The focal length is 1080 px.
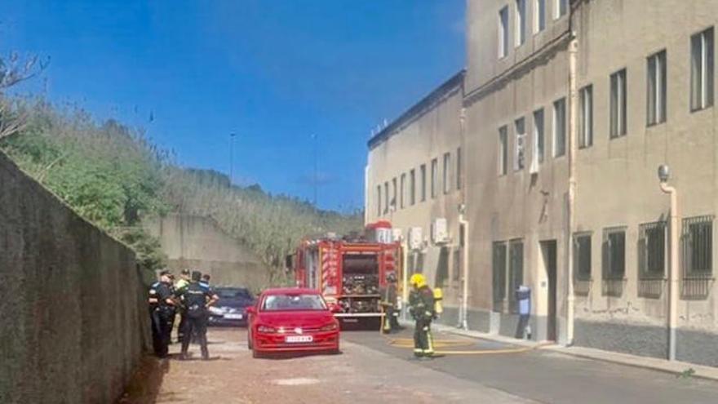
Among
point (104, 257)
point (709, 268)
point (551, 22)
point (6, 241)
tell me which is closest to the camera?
point (6, 241)

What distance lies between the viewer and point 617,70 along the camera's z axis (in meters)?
24.2

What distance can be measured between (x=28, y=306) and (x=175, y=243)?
50.3 metres

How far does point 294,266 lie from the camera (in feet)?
126

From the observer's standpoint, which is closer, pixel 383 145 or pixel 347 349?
pixel 347 349

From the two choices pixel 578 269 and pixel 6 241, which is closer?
pixel 6 241

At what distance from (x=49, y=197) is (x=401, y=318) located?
3712cm

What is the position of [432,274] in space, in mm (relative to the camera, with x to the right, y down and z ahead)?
(2831, 2815, 41875)

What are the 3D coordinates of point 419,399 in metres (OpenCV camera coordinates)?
(0.82, 2.68, 14.65)

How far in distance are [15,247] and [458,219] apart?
3149 centimetres

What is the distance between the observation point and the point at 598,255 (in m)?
24.9

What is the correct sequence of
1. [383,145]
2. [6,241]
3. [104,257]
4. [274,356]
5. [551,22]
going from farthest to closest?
[383,145]
[551,22]
[274,356]
[104,257]
[6,241]

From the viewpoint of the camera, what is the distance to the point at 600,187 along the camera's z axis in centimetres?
2488

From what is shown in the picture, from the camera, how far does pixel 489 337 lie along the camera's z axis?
1241 inches

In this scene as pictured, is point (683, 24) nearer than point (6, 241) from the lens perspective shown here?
No

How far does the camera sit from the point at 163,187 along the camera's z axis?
52219 millimetres

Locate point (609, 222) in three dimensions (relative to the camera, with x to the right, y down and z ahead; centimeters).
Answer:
(563, 46, 2431)

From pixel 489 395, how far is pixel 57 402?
799 cm

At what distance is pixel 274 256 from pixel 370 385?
153 ft

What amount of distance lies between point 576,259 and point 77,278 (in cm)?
1805

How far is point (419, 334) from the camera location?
22.5 metres

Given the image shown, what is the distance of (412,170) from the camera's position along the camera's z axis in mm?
46312

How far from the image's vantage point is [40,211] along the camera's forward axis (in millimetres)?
8047
